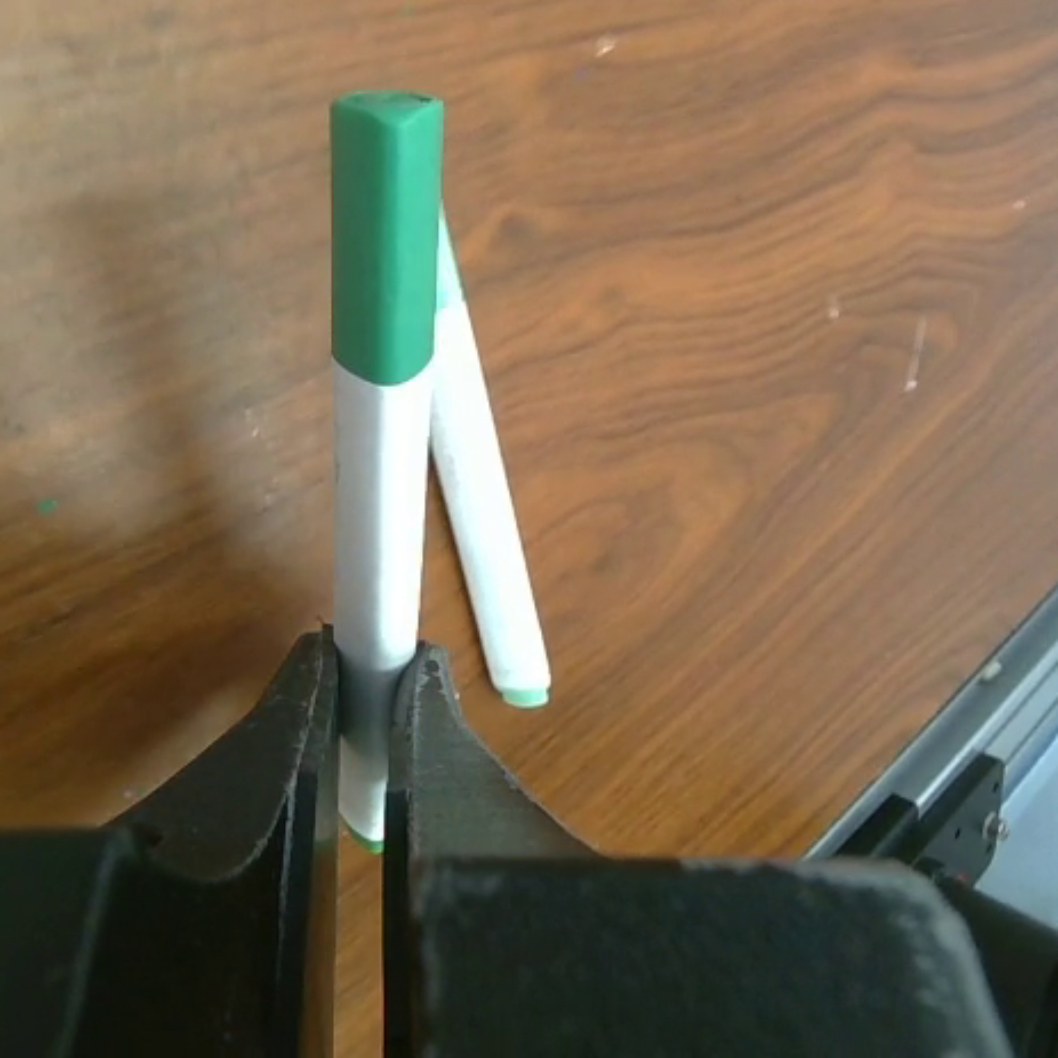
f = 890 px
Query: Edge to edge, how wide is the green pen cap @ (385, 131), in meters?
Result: About 0.012 meters.
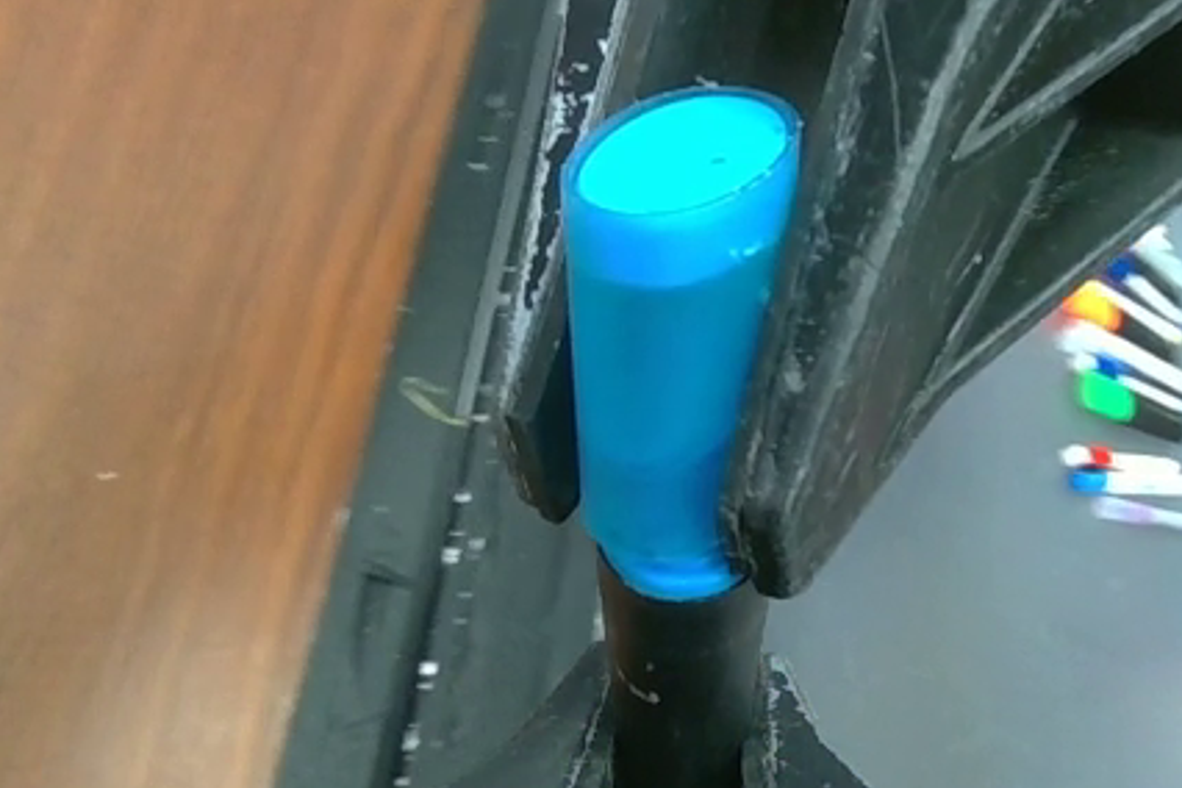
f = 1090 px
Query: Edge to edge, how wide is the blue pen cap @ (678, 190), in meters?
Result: About 0.014 meters.
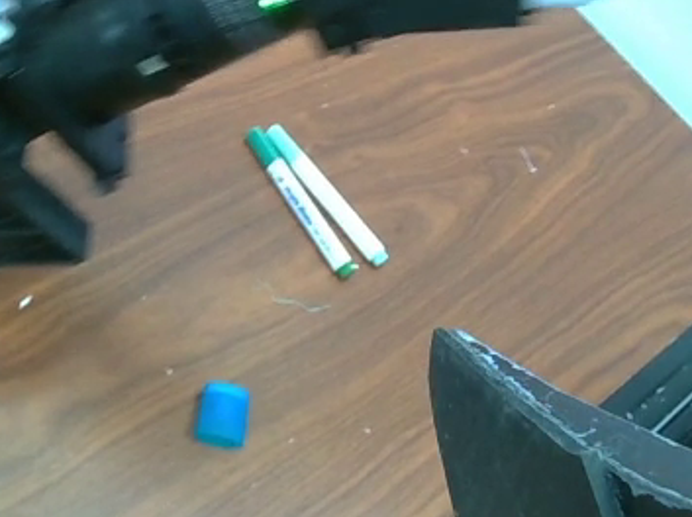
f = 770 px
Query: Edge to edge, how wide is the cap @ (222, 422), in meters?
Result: About 0.026 meters.
